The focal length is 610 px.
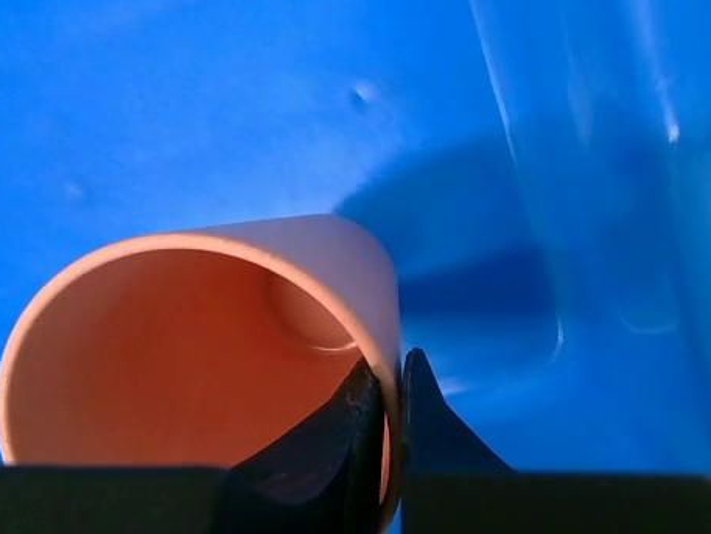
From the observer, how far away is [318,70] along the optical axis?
28.4 cm

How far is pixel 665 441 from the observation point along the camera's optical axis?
0.273 metres

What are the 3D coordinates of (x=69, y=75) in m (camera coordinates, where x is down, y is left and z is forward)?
(-0.092, 0.138, 0.311)

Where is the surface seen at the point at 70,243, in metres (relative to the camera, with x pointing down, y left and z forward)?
(-0.012, 0.143, 0.324)

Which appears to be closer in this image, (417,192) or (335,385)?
(335,385)

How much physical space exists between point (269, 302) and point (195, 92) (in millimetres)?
114

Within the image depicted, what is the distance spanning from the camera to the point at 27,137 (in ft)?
1.052

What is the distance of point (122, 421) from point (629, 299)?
21.4cm

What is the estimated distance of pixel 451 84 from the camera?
0.889 ft

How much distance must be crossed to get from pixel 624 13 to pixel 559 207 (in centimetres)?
8.6

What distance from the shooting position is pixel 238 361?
21.9cm

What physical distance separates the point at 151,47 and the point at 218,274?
0.481ft

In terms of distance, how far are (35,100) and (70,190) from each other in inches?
1.83

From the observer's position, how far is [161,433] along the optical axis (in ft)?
0.572

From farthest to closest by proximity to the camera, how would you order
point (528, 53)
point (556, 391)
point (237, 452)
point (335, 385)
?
point (556, 391)
point (528, 53)
point (335, 385)
point (237, 452)

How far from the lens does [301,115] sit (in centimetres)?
28.9

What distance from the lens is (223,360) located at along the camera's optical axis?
0.213m

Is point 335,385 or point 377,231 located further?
point 377,231

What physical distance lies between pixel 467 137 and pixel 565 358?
11.3cm

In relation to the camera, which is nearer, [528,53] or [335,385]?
[335,385]

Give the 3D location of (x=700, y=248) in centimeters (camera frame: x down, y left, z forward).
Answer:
(-0.8, -15.2, 25.4)

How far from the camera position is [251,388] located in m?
0.214

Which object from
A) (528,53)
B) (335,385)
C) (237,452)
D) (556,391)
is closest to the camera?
(237,452)
